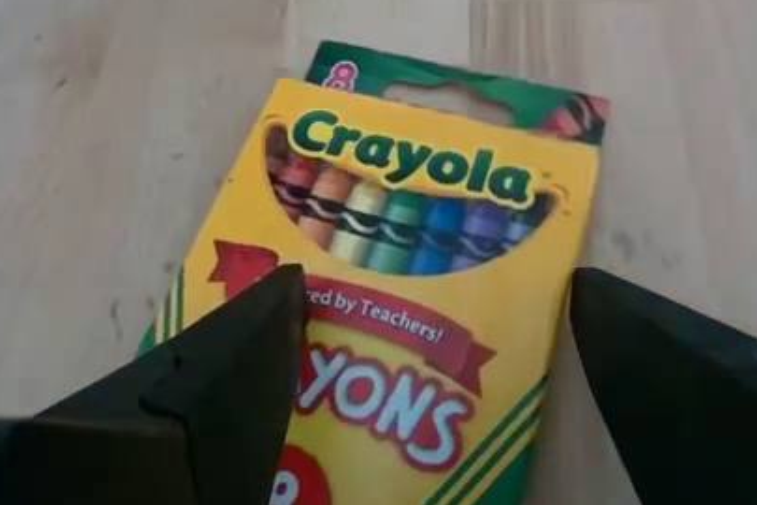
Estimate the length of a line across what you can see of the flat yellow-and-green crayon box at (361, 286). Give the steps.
True size ≈ 6.6 cm
Endpoints: (191, 246), (556, 333)
Size in pixels = √((556 − 191)² + (333 − 246)²) = 375 px
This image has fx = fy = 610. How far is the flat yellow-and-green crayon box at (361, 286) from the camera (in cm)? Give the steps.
Depth = focal length × true size / size in pixels = 610 × 6.6 / 375 = 10.7 cm
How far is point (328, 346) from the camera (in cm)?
10.0
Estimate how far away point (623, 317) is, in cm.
8.7
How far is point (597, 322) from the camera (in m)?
0.095
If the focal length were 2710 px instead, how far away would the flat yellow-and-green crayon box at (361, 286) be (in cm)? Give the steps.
Depth = focal length × true size / size in pixels = 2710 × 6.6 / 375 = 47.7 cm
